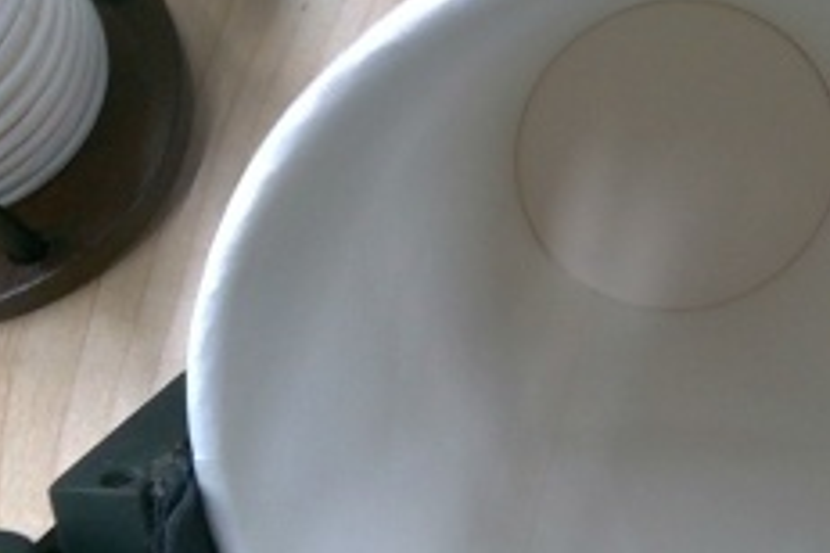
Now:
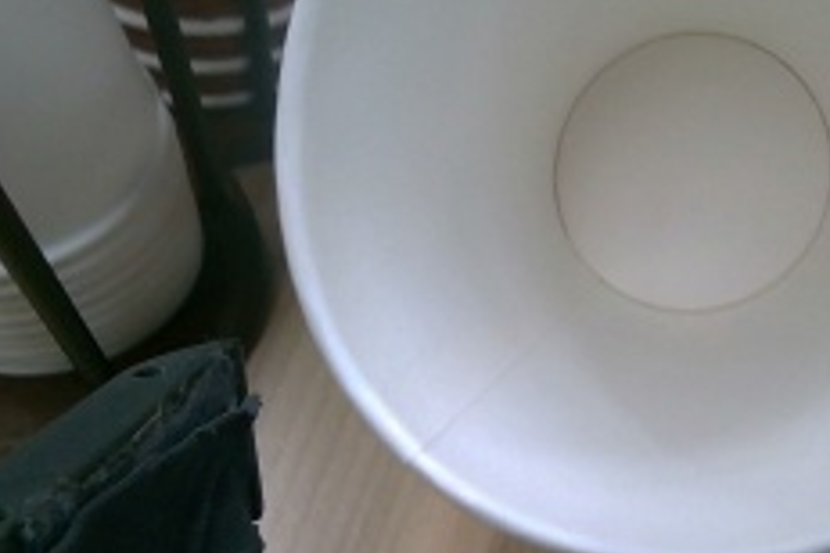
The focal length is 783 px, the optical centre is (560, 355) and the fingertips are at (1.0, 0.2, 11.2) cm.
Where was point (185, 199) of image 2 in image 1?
out of view
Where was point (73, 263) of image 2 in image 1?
out of view
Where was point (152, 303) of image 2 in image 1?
[48, 129]
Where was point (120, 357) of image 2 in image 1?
[21, 203]
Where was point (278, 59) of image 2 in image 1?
out of view
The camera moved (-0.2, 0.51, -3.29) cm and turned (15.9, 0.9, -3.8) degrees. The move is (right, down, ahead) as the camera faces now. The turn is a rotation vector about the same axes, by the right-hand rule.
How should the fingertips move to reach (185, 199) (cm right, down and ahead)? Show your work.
Match in image 1: out of view, so can't triangulate
Depth by eye: about 19.8 cm
Right of the camera = (x - centre x) * depth / focal length = (185 - 560) * 19.8 / 783 = -9.5 cm
Down from the camera = (y - centre y) * depth / focal length = (199 - 355) * 19.8 / 783 = -3.9 cm
From the fingertips = (right, down, depth) - fingertips = (-9.5, -3.9, 19.8) - (1.0, 0.2, 11.2) = (-10.5, -4.1, 8.6) cm
Is that point where the fingertips would close? no
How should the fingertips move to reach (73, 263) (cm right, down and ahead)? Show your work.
Match in image 1: out of view, so can't triangulate
Depth by eye: about 16.6 cm
Right of the camera = (x - centre x) * depth / focal length = (73 - 560) * 16.6 / 783 = -10.3 cm
Down from the camera = (y - centre y) * depth / focal length = (263 - 355) * 16.6 / 783 = -2.0 cm
From the fingertips = (right, down, depth) - fingertips = (-10.3, -2.0, 16.6) - (1.0, 0.2, 11.2) = (-11.3, -2.2, 5.4) cm
Is that point where the fingertips would close? no
